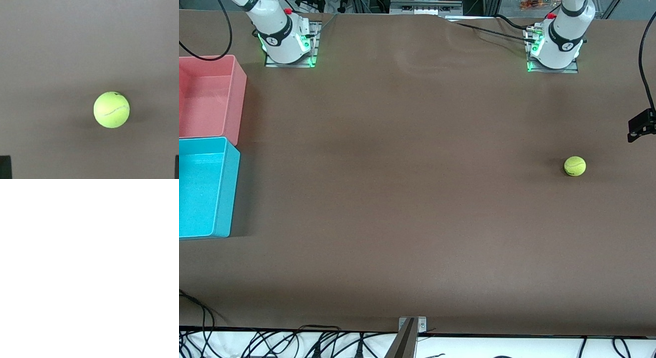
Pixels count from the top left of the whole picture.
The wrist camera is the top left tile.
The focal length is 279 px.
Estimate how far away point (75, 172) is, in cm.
58.5
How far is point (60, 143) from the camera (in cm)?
57.7
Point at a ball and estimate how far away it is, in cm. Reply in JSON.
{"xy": [111, 110], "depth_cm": 52.7}
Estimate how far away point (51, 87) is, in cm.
56.1
